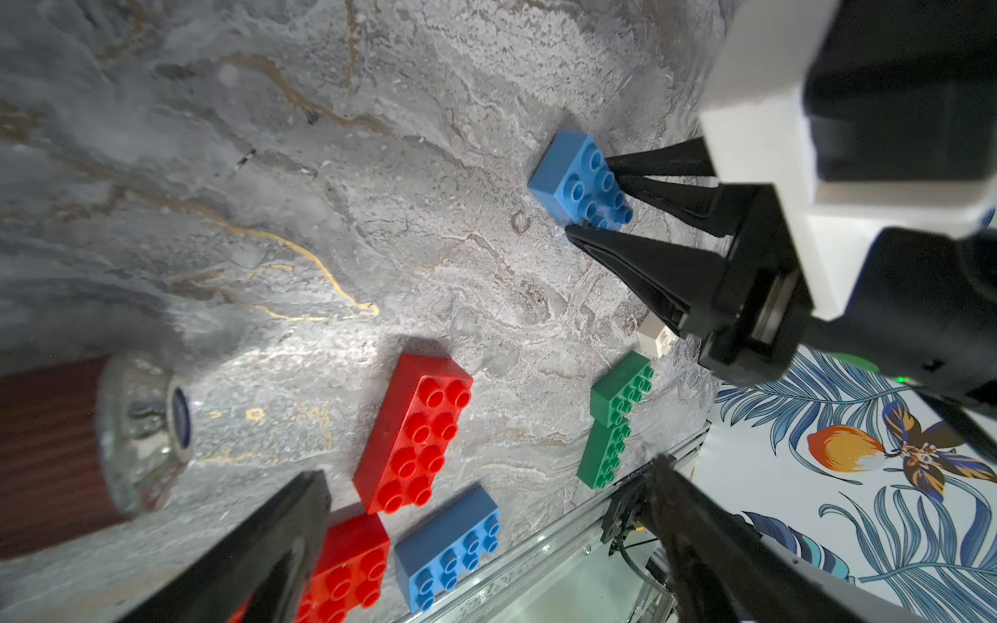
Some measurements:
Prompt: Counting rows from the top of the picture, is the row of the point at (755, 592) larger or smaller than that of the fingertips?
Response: larger

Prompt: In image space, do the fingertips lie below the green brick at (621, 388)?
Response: yes

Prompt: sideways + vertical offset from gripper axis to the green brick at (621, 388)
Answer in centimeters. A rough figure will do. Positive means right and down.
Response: 11, 11

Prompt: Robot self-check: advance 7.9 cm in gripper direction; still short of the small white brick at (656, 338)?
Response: yes

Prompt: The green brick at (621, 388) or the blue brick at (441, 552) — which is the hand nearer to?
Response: blue brick

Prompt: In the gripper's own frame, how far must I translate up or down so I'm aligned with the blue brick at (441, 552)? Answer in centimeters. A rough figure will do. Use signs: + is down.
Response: 13

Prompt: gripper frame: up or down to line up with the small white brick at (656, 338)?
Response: down

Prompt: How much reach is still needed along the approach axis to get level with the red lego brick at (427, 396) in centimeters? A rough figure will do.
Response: 5

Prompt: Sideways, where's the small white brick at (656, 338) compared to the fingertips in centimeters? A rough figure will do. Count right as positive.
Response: 14

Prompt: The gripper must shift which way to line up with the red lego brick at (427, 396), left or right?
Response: left

